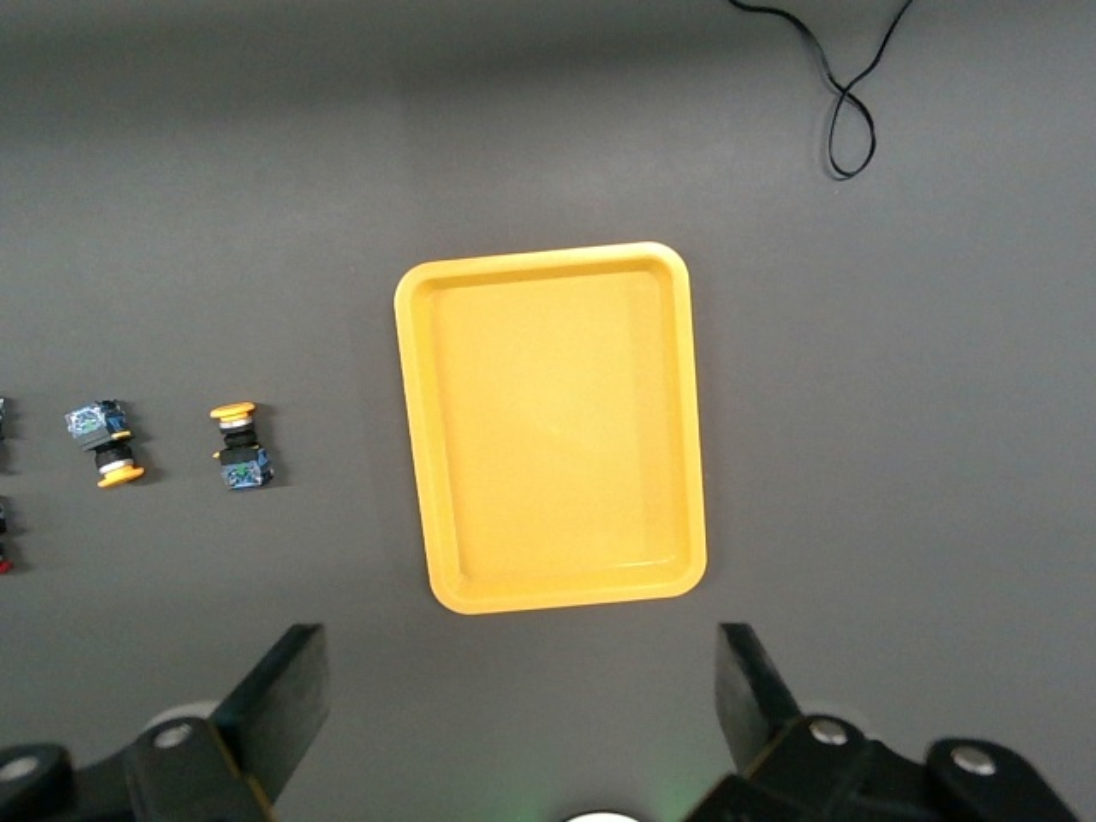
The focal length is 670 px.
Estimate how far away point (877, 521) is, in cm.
65.1
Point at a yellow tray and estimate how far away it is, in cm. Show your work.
Location: (550, 372)
Opposite edges: (538, 252), (570, 605)
Size in pixels = sqrt((570 - 538)^2 + (605 - 252)^2) = 354 px
Real size ≈ 33.5 cm
Depth = focal length * real size / size in pixels = 670 * 33.5 / 354 = 63.4 cm
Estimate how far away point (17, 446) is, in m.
0.650
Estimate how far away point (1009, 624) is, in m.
0.666
